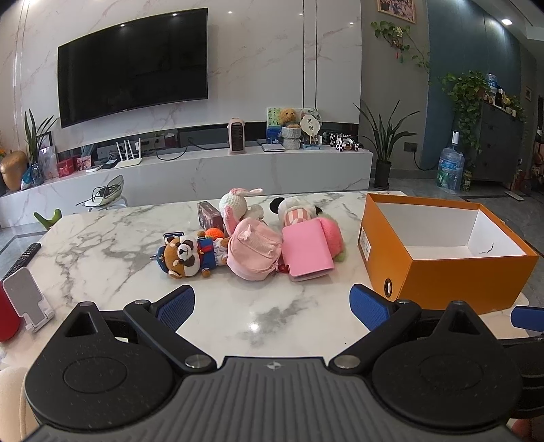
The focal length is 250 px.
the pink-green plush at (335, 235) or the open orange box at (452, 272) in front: the open orange box
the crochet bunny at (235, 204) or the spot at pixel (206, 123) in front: the crochet bunny at (235, 204)
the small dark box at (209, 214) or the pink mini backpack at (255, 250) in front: the pink mini backpack
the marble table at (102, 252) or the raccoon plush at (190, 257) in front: the raccoon plush
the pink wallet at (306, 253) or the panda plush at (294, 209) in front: the pink wallet
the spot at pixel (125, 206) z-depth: 152cm
